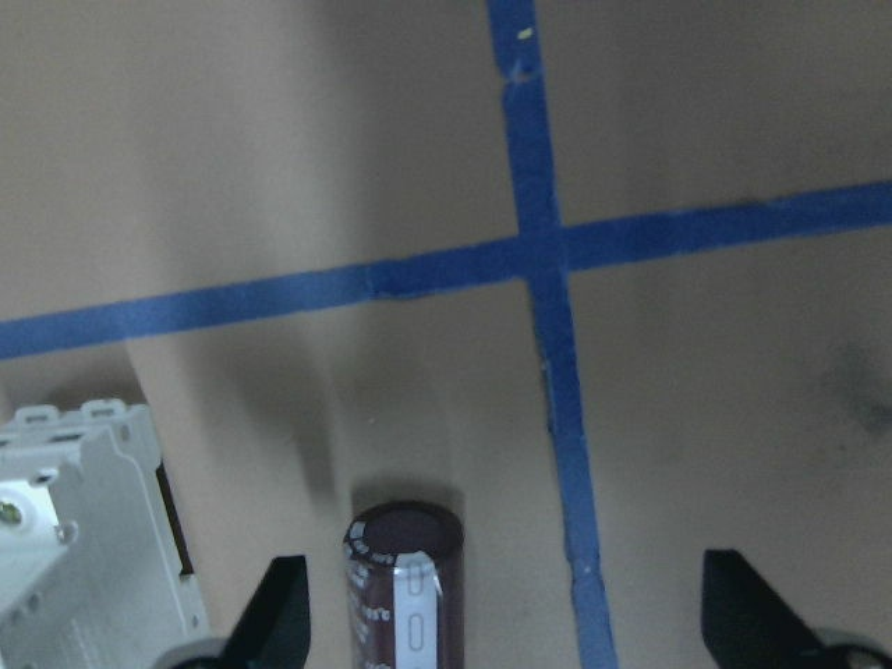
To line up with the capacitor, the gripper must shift left.
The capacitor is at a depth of 16cm.
